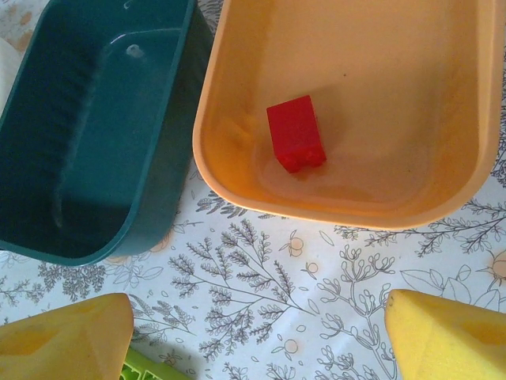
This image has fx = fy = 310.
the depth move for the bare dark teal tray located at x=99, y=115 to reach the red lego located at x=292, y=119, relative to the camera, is closer
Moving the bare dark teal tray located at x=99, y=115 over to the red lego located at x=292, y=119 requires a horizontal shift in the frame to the right.
